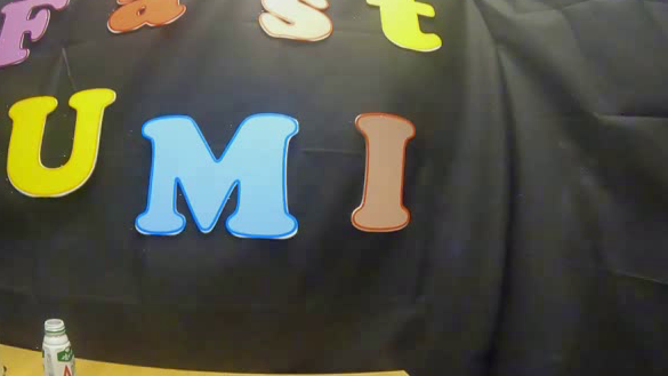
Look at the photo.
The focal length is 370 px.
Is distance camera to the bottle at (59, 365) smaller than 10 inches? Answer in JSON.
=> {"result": false}
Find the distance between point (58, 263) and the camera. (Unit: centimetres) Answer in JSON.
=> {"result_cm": 68.7}
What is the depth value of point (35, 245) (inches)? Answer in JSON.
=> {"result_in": 26.8}
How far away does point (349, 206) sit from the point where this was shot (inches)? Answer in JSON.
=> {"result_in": 32.5}
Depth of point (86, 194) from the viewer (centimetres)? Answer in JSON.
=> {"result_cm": 71.8}
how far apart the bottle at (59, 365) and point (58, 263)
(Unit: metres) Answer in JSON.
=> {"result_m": 0.346}
